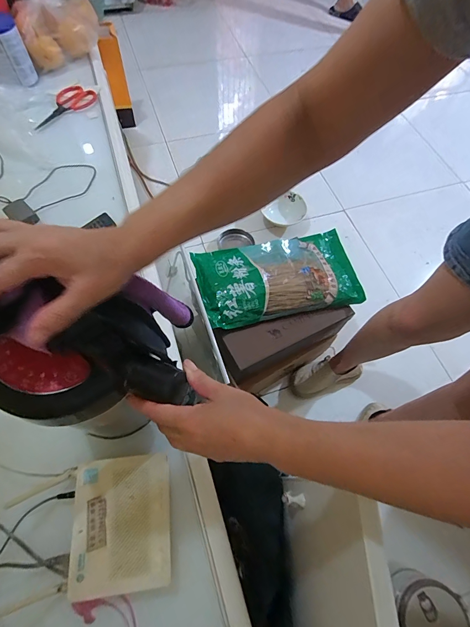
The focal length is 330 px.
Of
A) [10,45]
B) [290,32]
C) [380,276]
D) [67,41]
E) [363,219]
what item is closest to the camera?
[10,45]

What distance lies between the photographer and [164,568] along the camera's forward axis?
0.398 metres

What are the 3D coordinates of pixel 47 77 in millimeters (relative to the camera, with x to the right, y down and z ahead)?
(-472, -593, 817)

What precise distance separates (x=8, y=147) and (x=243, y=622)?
3.076 ft

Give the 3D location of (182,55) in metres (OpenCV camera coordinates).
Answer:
(-0.266, -1.317, 1.656)

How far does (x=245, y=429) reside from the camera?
0.891 feet

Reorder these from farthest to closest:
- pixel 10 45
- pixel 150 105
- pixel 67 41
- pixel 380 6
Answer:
pixel 150 105
pixel 67 41
pixel 10 45
pixel 380 6

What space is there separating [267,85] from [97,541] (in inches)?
88.96

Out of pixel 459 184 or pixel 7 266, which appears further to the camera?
pixel 459 184

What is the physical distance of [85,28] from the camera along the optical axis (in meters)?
0.835

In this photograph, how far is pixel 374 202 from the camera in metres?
1.202

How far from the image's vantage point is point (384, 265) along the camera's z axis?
3.753 feet

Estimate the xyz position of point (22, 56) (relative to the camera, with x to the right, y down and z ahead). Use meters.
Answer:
(-0.503, -0.611, 0.772)

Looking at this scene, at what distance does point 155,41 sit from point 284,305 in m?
1.683

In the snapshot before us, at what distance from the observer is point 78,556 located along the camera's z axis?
395 millimetres

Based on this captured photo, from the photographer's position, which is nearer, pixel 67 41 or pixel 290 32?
pixel 67 41

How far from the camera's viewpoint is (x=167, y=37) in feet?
5.431

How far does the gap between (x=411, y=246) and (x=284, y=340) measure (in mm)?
734

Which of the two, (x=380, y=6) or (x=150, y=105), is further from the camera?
(x=150, y=105)

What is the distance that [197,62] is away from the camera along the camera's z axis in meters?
1.696

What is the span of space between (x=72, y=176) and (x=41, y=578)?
27.44 inches

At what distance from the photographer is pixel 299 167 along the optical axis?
29.1 cm

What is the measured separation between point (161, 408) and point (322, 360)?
0.704 meters
